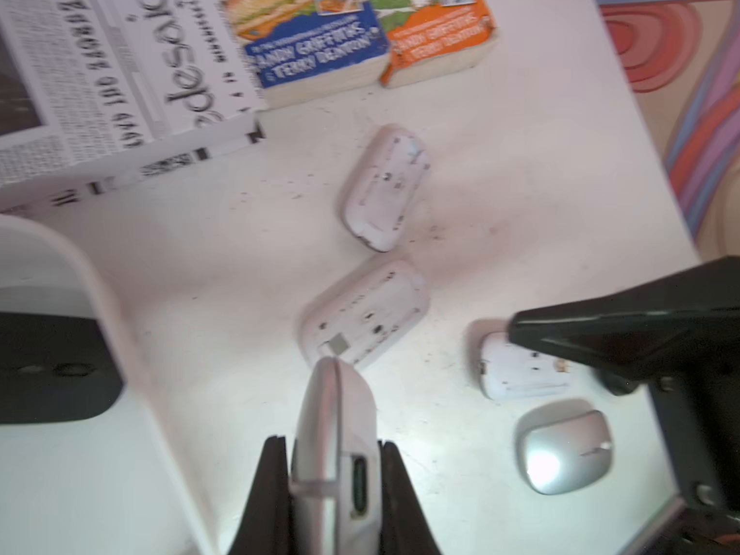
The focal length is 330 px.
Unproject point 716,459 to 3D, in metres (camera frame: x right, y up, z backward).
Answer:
(0.145, -0.071, -0.144)

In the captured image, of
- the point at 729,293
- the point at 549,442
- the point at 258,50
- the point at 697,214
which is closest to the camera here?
the point at 729,293

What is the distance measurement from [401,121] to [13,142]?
284 millimetres

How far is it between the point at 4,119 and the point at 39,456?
18.4 cm

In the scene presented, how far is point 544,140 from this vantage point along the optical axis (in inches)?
15.28

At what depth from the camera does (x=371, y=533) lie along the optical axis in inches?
2.51

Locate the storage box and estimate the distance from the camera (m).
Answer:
(84, 267), 0.158 m

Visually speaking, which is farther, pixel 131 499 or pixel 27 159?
pixel 131 499

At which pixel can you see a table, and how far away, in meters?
(217, 311), 0.235 meters

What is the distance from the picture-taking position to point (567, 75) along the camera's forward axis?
0.422 metres

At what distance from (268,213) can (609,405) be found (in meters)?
0.391

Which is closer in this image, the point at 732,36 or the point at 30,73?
the point at 30,73

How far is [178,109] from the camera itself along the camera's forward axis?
0.208 metres

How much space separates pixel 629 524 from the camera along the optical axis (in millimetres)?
344

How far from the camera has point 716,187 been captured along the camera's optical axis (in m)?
0.480

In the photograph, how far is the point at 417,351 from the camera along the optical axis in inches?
11.38

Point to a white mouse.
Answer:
(336, 409)

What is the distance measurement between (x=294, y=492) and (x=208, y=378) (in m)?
0.188

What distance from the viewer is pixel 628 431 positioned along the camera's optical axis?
0.363 m

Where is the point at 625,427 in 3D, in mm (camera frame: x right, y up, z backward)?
(271, -149, -362)
